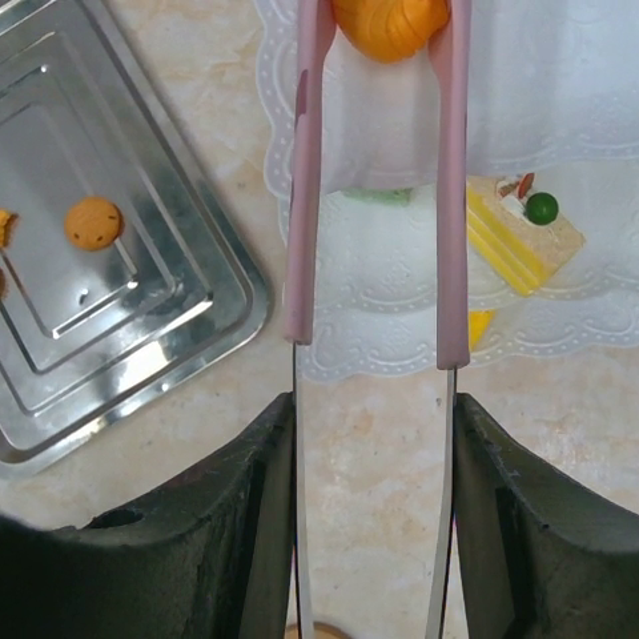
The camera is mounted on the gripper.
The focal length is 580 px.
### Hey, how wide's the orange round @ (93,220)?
1.8 inches

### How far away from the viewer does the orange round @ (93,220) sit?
17.5 inches

